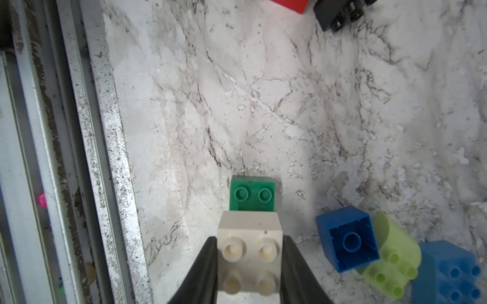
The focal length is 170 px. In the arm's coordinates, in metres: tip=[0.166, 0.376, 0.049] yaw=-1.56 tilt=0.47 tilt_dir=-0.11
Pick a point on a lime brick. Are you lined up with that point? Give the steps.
Lime brick: pixel (389, 272)
Where the gripper would land: (245, 248)
Offset right in the image ≈ 0.106 m
Offset up in the image ≈ -0.031 m
Image right, in the arm's axes = (cos(yaw), sin(yaw)) = (cos(-1.56), sin(-1.56)) = (0.011, -1.000)
Image up, in the arm's axes = (-sin(yaw), cos(yaw)) = (1.000, 0.011)
Move = offset right × image right + offset up × image up = 0.106 × (0.011, -1.000) + (-0.031) × (1.000, 0.011) = (-0.030, -0.106) m
New position = tip + move = (0.166, 0.376) + (-0.030, -0.106) = (0.136, 0.270) m
Distance to move = √((-0.030)² + (-0.106)²) = 0.110 m
Lined up (within 0.02 m)? 0.110 ≥ 0.02, so no
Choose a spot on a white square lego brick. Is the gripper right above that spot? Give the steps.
White square lego brick: pixel (249, 234)
Where the gripper would land: (245, 248)
Offset right in the image ≈ 0.001 m
Offset up in the image ≈ 0.013 m
Image right, in the arm's axes = (cos(yaw), sin(yaw)) = (cos(-1.56), sin(-1.56)) = (0.011, -1.000)
Image up, in the arm's axes = (-sin(yaw), cos(yaw)) = (1.000, 0.011)
Move = offset right × image right + offset up × image up = 0.001 × (0.011, -1.000) + 0.013 × (1.000, 0.011) = (0.013, -0.001) m
New position = tip + move = (0.166, 0.376) + (0.013, -0.001) = (0.179, 0.375) m
Distance to move = √(0.013² + (-0.001)²) = 0.013 m
Lined up (within 0.02 m)? 0.013 < 0.02, so yes
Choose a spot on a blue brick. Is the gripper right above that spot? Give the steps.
Blue brick: pixel (345, 230)
Where the gripper would land: (245, 248)
Offset right in the image ≈ 0.075 m
Offset up in the image ≈ -0.003 m
Image right, in the arm's axes = (cos(yaw), sin(yaw)) = (cos(-1.56), sin(-1.56)) = (0.011, -1.000)
Image up, in the arm's axes = (-sin(yaw), cos(yaw)) = (1.000, 0.011)
Move = offset right × image right + offset up × image up = 0.075 × (0.011, -1.000) + (-0.003) × (1.000, 0.011) = (-0.002, -0.075) m
New position = tip + move = (0.166, 0.376) + (-0.002, -0.075) = (0.164, 0.301) m
Distance to move = √((-0.002)² + (-0.075)²) = 0.075 m
Lined up (within 0.02 m)? 0.075 ≥ 0.02, so no
